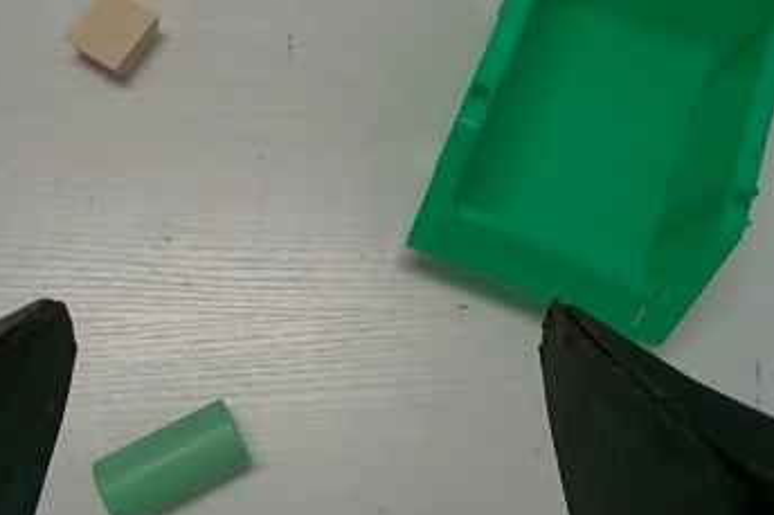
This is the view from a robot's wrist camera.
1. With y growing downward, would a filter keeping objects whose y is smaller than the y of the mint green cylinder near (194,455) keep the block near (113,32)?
yes
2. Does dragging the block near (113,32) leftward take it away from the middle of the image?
yes
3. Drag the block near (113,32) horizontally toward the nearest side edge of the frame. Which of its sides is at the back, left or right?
right
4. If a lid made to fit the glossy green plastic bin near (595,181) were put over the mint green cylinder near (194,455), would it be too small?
no
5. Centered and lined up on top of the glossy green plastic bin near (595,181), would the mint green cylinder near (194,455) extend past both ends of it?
no
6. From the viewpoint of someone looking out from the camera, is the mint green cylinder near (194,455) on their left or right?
left
